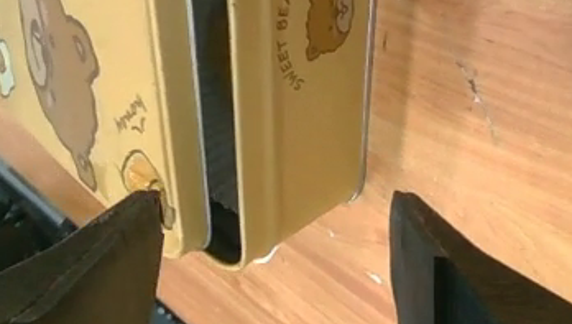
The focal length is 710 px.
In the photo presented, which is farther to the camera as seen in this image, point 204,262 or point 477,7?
point 204,262

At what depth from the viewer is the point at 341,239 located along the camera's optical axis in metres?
0.293

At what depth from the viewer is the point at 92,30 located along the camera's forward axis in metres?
0.224

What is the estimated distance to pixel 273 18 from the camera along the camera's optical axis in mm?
196

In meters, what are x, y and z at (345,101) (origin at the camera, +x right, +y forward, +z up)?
(0.020, 0.236, 0.021)

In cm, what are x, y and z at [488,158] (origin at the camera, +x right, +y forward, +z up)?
(6.3, 21.7, 0.1)

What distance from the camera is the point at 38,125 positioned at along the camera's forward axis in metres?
0.315

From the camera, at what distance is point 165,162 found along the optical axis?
0.221 m

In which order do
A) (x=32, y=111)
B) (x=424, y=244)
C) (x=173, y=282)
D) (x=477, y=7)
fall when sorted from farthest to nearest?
(x=173, y=282) → (x=32, y=111) → (x=477, y=7) → (x=424, y=244)

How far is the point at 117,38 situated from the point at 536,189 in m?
0.133

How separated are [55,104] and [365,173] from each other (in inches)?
4.99

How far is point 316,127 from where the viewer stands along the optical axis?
0.757ft

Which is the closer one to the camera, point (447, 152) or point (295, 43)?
point (295, 43)

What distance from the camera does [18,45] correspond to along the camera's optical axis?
301 millimetres

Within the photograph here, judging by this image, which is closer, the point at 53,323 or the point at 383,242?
the point at 53,323

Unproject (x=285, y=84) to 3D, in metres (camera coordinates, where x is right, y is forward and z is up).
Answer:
(0.000, 0.211, 0.023)

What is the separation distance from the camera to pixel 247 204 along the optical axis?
0.735 feet

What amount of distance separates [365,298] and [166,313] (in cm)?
21.3

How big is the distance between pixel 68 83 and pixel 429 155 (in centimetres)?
13.4

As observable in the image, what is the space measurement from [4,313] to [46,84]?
0.217 m

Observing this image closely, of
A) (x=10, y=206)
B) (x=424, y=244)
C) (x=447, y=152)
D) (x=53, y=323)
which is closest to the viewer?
(x=53, y=323)

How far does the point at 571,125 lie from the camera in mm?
191

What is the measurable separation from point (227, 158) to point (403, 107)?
61 millimetres
